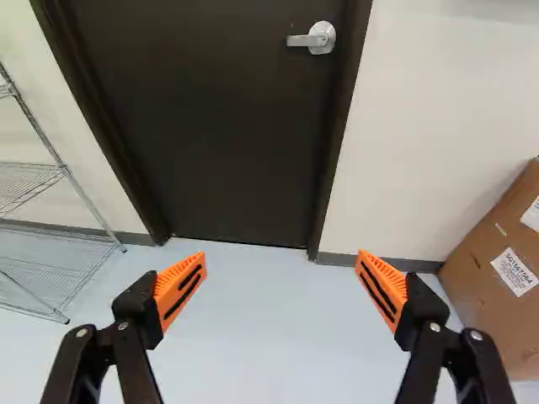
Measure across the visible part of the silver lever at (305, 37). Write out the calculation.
Actual span ≈ 14.5 cm
Edges: (286, 37), (335, 37)
Span in the image = 335 - 286 = 49 px
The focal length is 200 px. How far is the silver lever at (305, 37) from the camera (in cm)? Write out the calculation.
Depth = focal length · actual span / span in the image = 200 · 14.5 / 49 = 59.2 cm
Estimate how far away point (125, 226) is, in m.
1.212
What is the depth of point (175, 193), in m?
1.068
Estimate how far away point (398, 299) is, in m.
0.120
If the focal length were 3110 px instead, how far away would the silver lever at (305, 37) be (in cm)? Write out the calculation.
Depth = focal length · actual span / span in the image = 3110 · 14.5 / 49 = 920.3 cm
